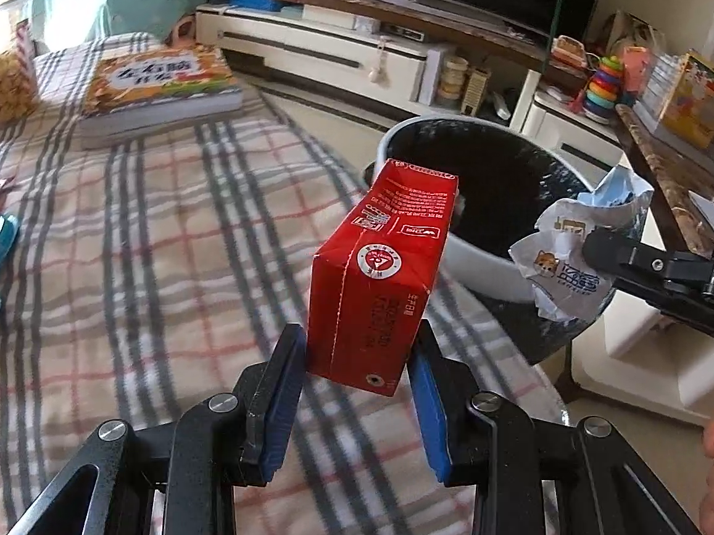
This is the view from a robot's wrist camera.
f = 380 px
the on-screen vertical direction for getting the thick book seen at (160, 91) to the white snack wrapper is down
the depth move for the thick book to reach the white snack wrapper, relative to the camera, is closer
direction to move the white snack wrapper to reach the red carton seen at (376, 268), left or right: left
